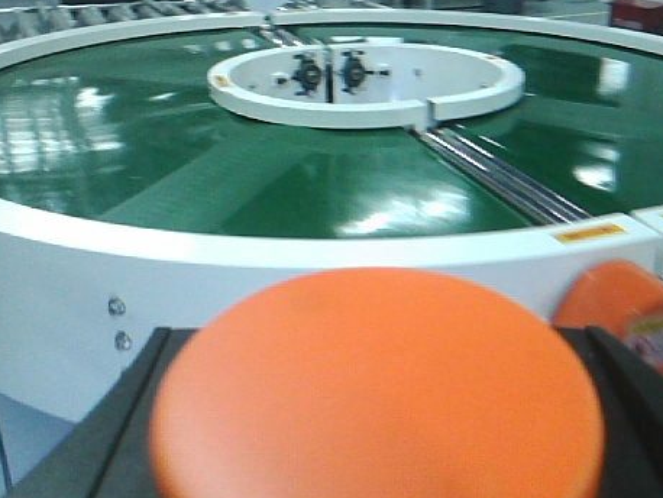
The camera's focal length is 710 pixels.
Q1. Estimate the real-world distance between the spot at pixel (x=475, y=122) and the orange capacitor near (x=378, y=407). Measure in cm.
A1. 119.2 cm.

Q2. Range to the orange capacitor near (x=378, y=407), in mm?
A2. 83 mm.

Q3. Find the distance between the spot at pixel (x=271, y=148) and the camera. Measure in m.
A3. 1.101 m.

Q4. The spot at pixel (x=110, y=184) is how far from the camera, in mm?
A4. 973 mm.

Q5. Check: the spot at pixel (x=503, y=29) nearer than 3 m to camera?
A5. Yes.

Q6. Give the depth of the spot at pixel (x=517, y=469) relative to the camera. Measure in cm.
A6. 7.8 cm.

